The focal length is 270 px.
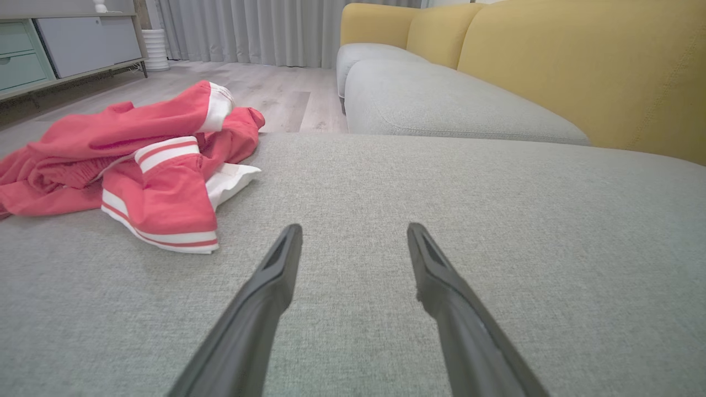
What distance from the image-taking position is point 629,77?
0.61 m

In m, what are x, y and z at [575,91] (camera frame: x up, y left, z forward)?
(0.350, -0.646, 0.759)

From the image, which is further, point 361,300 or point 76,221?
point 76,221

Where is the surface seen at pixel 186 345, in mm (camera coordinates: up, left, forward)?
(-72, 90, 141)

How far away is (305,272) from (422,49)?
7.635 feet

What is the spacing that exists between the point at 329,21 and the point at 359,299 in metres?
3.76

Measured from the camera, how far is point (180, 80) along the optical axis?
2295 millimetres

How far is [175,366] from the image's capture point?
13.2 centimetres

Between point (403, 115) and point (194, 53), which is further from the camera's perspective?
point (194, 53)

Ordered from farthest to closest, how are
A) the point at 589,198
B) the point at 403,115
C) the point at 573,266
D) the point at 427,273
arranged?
the point at 403,115 → the point at 589,198 → the point at 573,266 → the point at 427,273

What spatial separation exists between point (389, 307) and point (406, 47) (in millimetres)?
2861

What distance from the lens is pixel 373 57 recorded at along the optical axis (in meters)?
1.53

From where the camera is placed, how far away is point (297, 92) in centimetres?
218.6

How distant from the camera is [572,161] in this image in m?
0.36

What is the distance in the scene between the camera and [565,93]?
2.591ft

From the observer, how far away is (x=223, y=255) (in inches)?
7.42

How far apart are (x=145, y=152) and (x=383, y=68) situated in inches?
44.30
